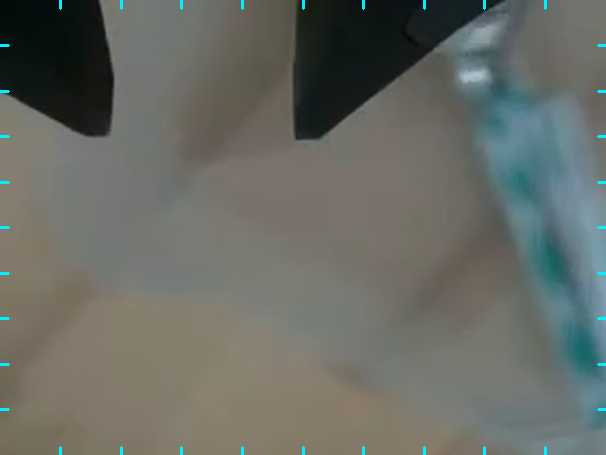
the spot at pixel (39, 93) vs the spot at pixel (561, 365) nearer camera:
The spot at pixel (39, 93)
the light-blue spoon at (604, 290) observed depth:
0.213 m
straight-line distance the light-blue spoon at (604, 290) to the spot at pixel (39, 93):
0.180 m
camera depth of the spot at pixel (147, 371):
0.206 m
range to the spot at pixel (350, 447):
0.215 m
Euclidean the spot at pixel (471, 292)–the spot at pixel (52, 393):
0.128 m
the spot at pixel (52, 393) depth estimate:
0.204 m
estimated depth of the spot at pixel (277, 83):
0.196 m
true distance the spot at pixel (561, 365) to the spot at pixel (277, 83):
0.120 m
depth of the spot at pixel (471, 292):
0.210 m
